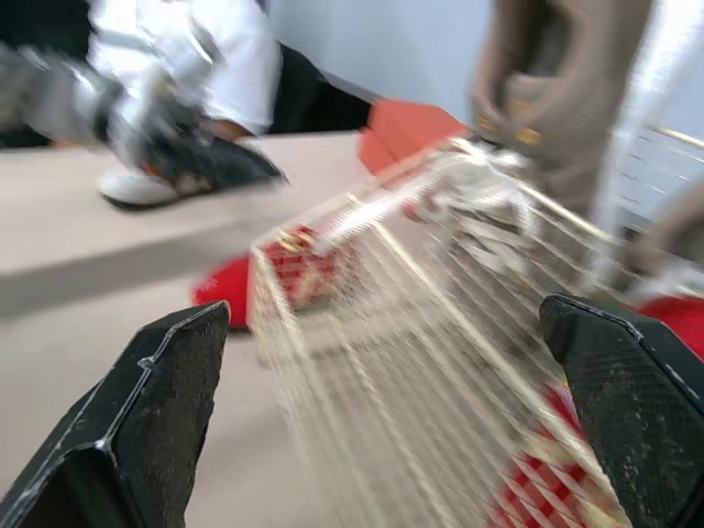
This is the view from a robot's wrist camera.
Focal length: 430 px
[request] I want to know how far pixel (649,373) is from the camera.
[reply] Approximately 6.7 centimetres
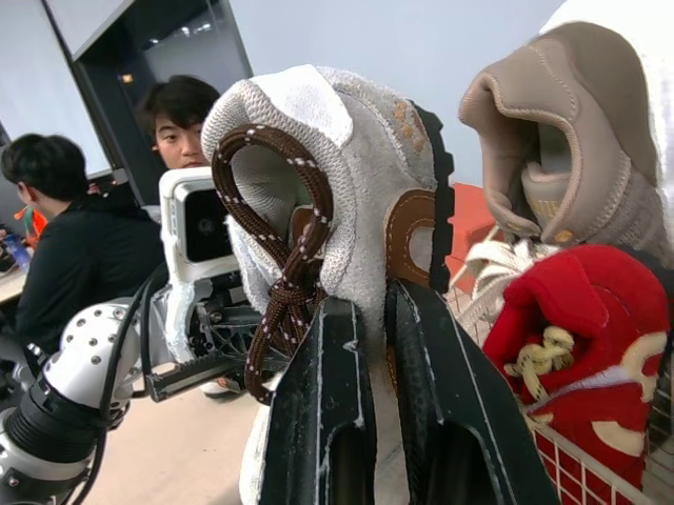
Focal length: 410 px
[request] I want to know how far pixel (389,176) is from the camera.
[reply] Approximately 9.6 centimetres
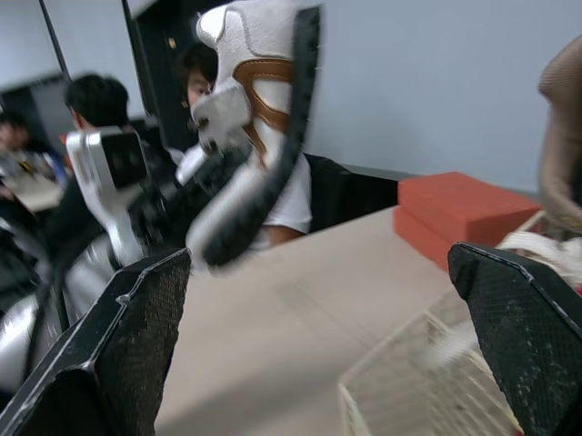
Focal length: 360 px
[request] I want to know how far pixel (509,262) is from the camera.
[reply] Approximately 7.6 centimetres
